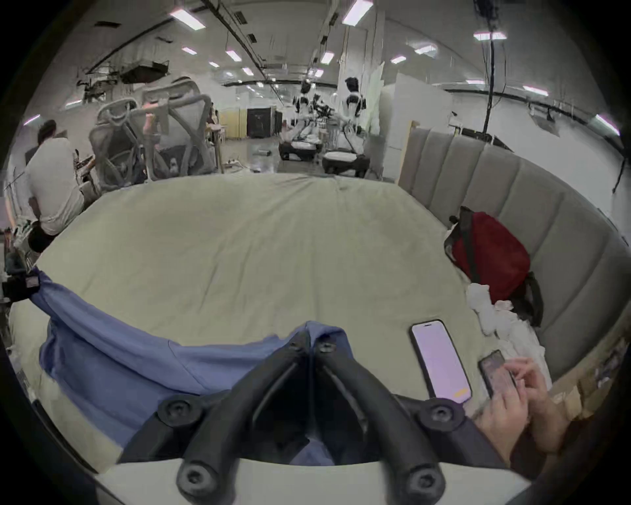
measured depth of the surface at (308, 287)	0.333 m.
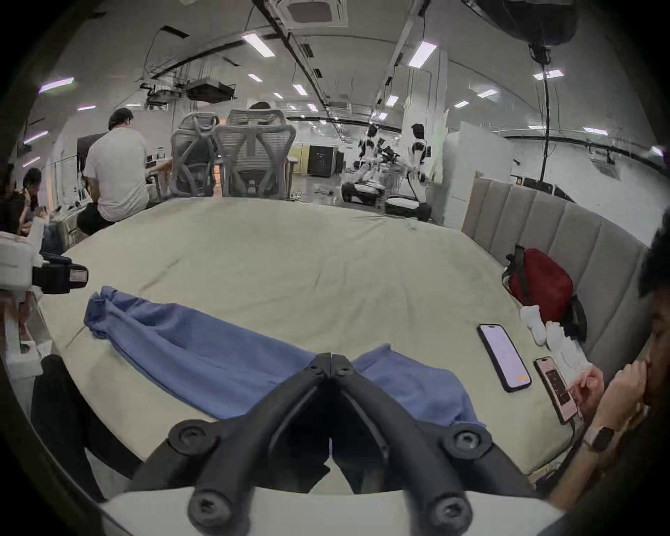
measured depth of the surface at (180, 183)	1.200 m.
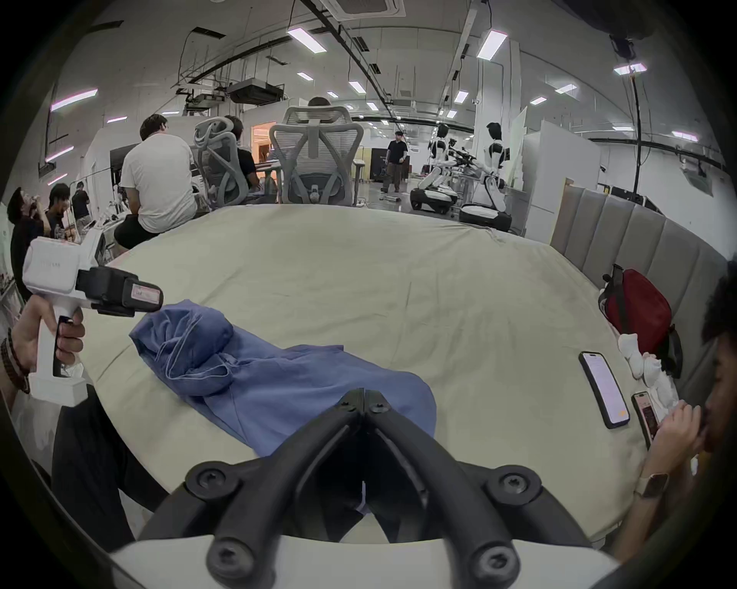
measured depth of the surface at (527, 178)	2.229 m.
